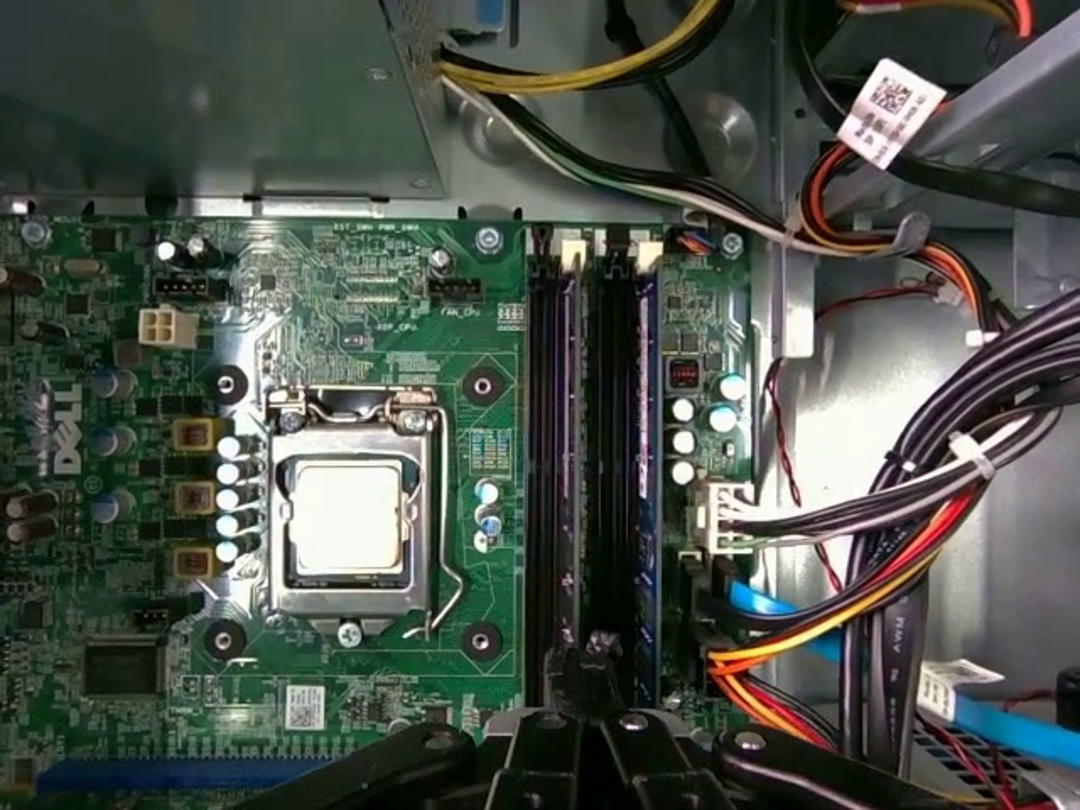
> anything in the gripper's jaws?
No, it doesn't appear to be holding anything.
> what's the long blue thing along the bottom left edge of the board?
A blue expansion card slot
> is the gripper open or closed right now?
Closed, or nearly so
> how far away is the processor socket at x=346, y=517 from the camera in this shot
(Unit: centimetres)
Its depth is about 19.2 cm.
